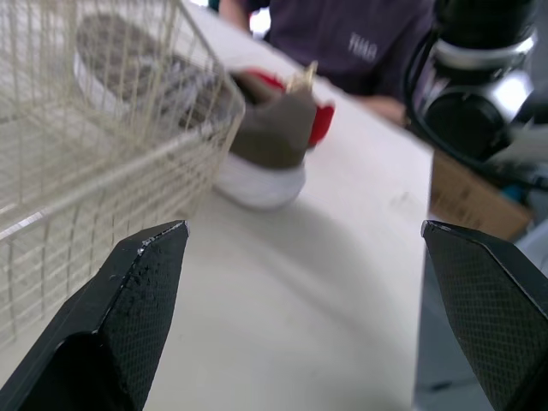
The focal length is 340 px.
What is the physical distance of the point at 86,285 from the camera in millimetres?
65

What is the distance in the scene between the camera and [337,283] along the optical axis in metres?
0.27

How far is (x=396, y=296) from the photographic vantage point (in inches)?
11.57

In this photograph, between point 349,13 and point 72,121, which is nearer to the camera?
point 72,121

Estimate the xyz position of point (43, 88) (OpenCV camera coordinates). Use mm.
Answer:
(-177, -89, 254)

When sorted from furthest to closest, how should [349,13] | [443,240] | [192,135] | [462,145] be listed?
[349,13]
[462,145]
[192,135]
[443,240]

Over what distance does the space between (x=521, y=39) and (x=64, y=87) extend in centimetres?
32.9

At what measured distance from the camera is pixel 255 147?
25.8 centimetres

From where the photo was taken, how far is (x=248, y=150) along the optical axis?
0.851ft

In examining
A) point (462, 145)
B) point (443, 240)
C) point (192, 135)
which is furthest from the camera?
point (462, 145)

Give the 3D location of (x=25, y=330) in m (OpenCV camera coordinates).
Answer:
(-0.112, 0.056, 0.148)

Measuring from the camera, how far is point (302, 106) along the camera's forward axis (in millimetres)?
254

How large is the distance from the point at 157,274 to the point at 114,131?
22.7 centimetres

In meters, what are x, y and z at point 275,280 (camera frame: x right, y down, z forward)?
(-0.001, 0.055, 0.246)

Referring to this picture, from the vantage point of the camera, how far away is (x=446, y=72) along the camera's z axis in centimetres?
24.6

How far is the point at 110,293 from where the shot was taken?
6.0cm

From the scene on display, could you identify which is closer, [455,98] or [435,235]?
[435,235]

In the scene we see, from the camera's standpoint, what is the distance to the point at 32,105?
0.824ft

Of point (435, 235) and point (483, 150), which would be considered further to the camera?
point (483, 150)

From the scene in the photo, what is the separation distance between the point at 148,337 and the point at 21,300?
12.2 centimetres

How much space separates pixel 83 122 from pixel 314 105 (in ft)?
0.60

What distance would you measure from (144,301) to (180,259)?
2.4 cm

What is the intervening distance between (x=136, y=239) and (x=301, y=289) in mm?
190
